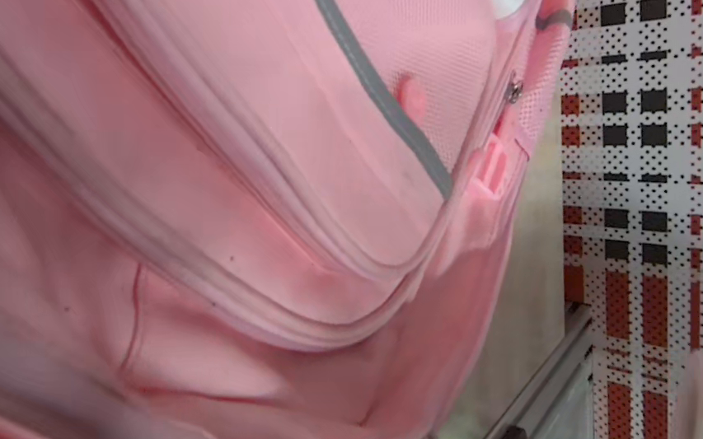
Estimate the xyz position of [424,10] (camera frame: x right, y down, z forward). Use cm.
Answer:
(2.7, -7.6, 21.1)

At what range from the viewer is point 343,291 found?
193 mm

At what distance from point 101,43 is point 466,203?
202 mm

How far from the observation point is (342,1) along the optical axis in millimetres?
169

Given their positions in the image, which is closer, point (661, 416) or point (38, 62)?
point (38, 62)

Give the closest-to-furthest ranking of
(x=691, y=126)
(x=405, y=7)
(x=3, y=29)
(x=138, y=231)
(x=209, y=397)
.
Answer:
(x=3, y=29) < (x=138, y=231) < (x=209, y=397) < (x=405, y=7) < (x=691, y=126)

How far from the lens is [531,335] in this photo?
491 millimetres

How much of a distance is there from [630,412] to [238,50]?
63.6cm

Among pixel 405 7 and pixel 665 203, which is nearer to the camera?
pixel 405 7

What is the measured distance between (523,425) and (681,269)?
0.227m

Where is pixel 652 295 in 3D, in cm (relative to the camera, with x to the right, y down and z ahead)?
(29.9, 6.8, 58.9)

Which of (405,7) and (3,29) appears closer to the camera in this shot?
(3,29)

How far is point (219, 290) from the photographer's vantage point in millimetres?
146

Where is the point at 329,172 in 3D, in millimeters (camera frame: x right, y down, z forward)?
(-8, -14, 172)

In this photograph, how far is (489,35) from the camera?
10.14 inches

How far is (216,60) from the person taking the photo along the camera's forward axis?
12.9cm

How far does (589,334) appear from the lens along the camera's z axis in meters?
0.626

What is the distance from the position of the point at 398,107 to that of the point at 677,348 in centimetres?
51.4

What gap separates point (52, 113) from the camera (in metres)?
0.105

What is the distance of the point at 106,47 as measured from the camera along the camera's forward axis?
11.3 centimetres

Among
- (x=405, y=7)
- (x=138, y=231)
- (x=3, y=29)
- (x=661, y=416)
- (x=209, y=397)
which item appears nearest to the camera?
(x=3, y=29)

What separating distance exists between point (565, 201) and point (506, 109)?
0.347 m

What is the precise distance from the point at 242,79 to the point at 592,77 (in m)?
0.518
